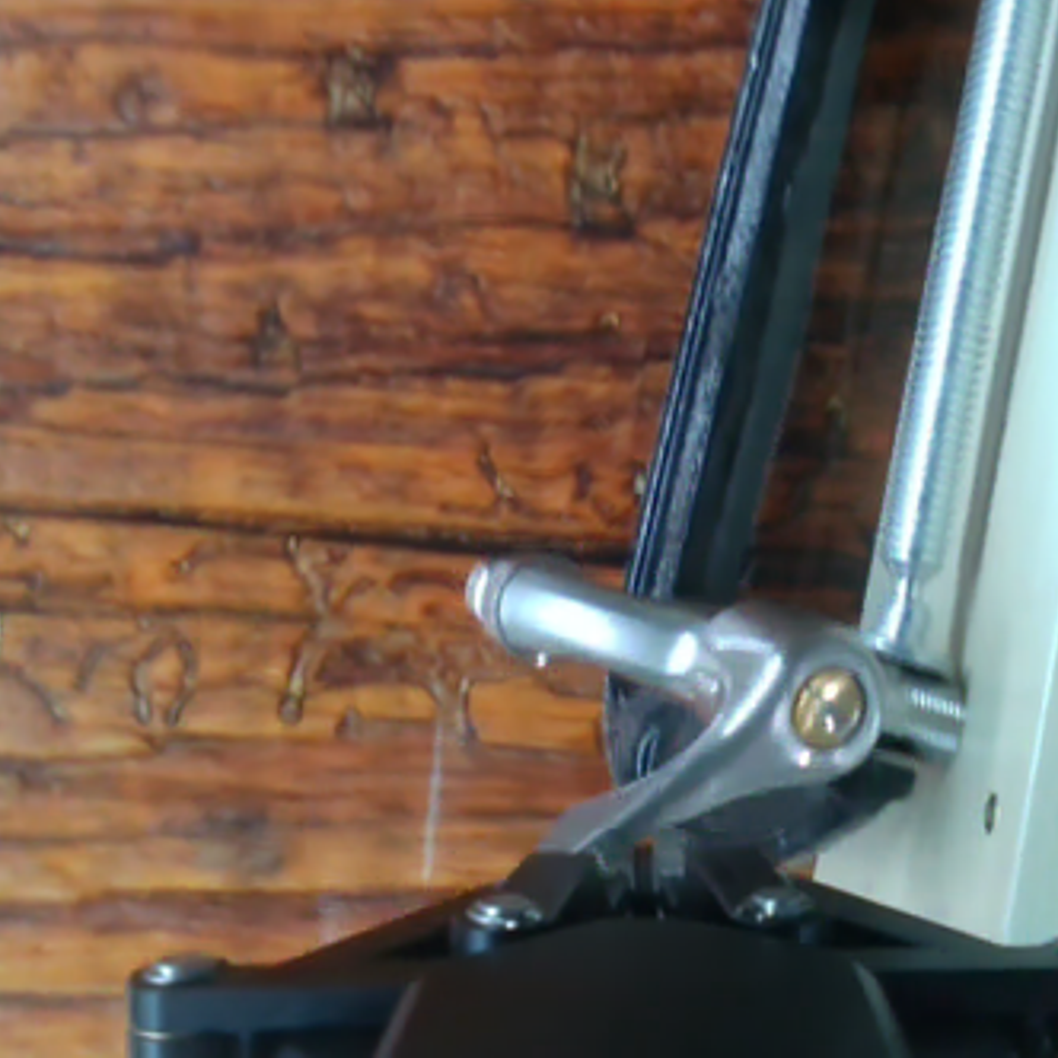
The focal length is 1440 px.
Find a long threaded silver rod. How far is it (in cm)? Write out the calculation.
Pixel: (989, 224)
Endpoints: (930, 275), (1024, 293)
Span in pixels = sqrt((1024 - 930)^2 + (293 - 275)^2) = 96 px
Physical span: about 2.2 cm
Depth = focal length * physical span / span in pixels = 1440 * 2.2 / 96 = 33.0 cm
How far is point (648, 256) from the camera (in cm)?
43.3
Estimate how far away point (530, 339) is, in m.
0.430
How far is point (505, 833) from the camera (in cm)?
42.5
